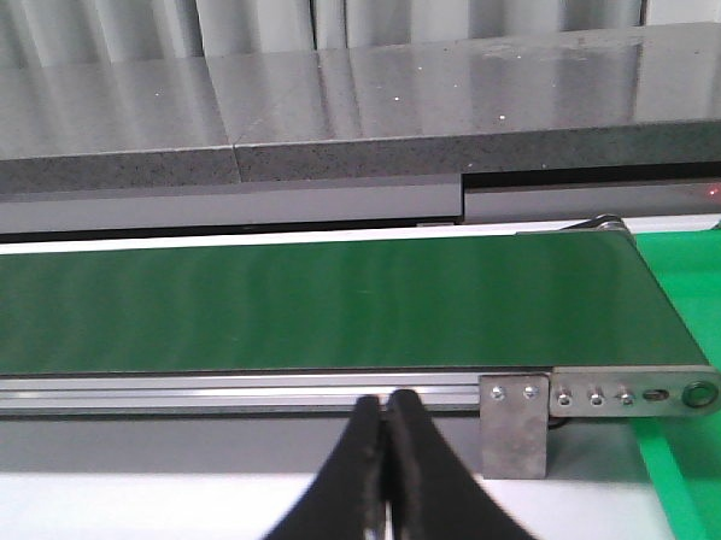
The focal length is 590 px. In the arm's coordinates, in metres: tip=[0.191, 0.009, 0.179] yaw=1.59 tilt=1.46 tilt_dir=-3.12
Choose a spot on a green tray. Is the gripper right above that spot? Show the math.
Green tray: pixel (708, 464)
Where the gripper would land: below the image
Error right in the image: about 0.160 m
Error up in the image: about 0.149 m
Image right, in the arm's axes = (cos(yaw), sin(yaw)) = (cos(1.59), sin(1.59)) = (-0.019, 1.000)
Image up, in the arm's axes = (-sin(yaw), cos(yaw)) = (-1.000, -0.019)
Move = error right * image right + error up * image up = 0.160 * (-0.019, 1.000) + 0.149 * (-1.000, -0.019) = (-0.152, 0.157) m
New position = tip + move = (0.191, 0.009) + (-0.152, 0.157) = (0.039, 0.166) m
Length of the move = sqrt((-0.152)^2 + 0.157^2) = 0.219 m
Lined up (within 0.02 m)? 0.219 >= 0.02, so no
